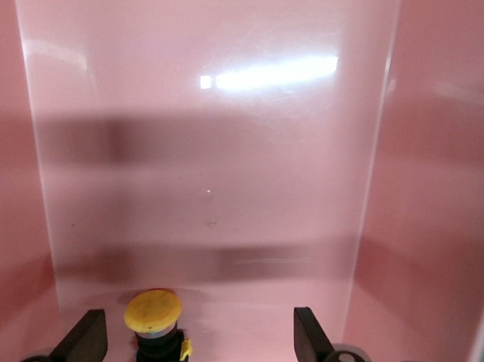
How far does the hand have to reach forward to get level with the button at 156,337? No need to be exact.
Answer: about 4 centimeters
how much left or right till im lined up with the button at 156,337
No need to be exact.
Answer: 3 centimeters left
